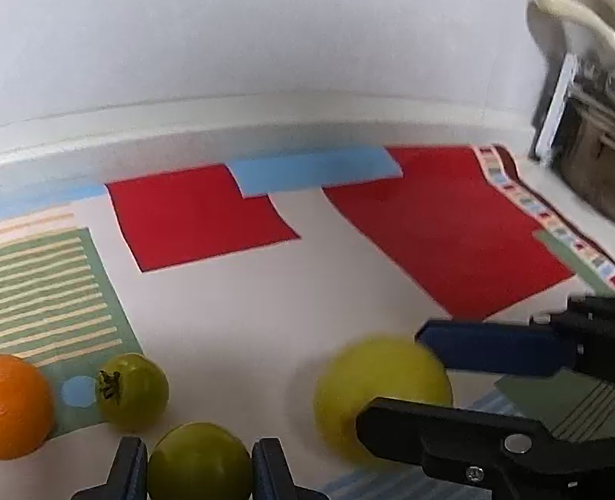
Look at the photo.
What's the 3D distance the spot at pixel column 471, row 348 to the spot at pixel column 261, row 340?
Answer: 10.3 centimetres
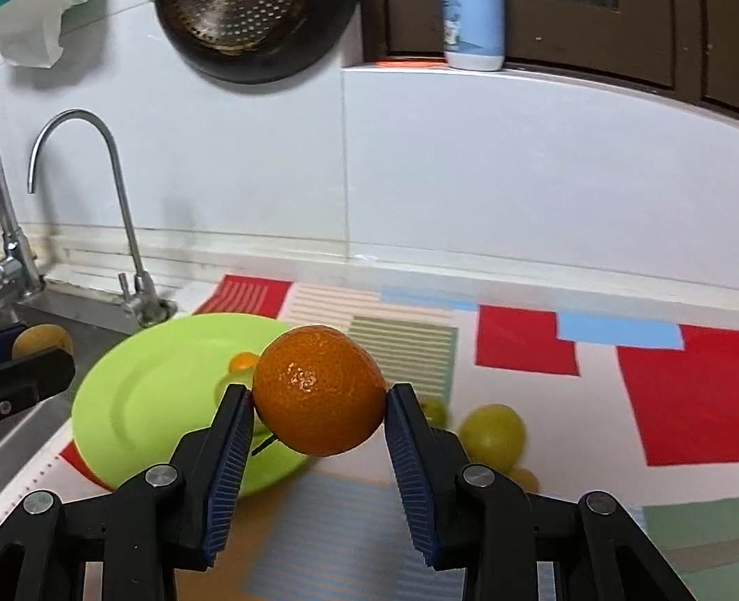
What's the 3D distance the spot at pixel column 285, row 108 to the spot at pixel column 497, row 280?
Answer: 28.3 centimetres
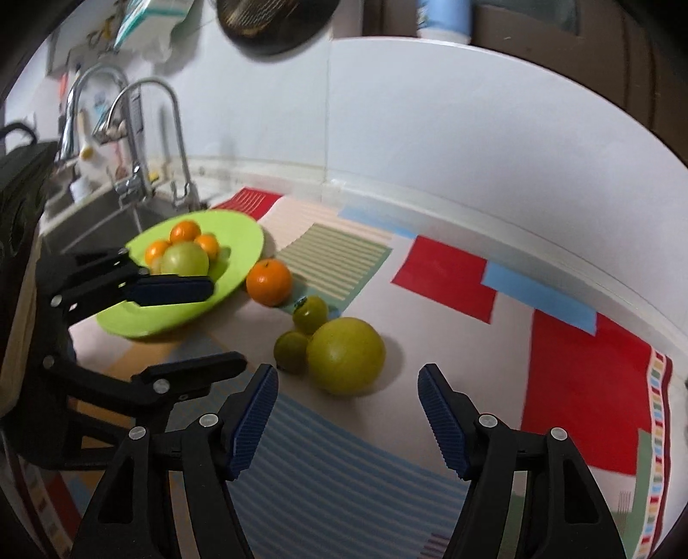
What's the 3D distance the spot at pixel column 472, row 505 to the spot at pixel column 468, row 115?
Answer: 30.0 centimetres
